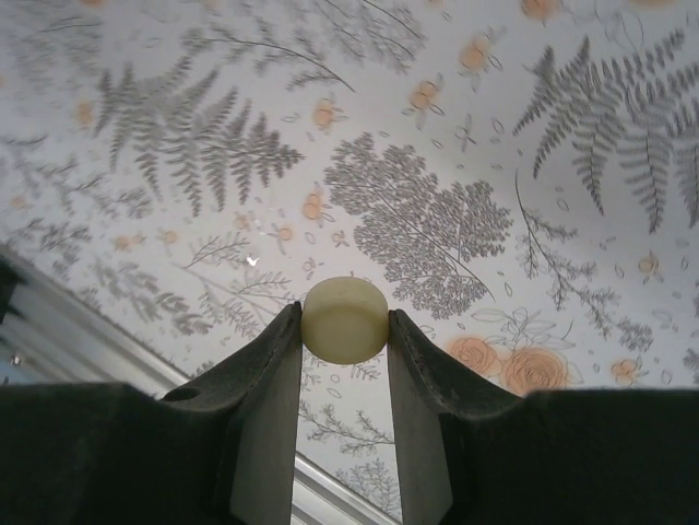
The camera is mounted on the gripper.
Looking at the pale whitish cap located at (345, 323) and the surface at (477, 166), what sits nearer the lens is the pale whitish cap located at (345, 323).
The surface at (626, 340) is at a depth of 25.7 cm.
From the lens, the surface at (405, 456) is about 10.4 cm away.
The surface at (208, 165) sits 29.5 cm from the camera.
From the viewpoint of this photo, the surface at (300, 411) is 31.5 cm away.
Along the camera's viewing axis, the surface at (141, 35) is 28.8 cm out.
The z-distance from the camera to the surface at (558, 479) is 3.5 cm.
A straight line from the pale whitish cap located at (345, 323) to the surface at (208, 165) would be 20.4 cm long.
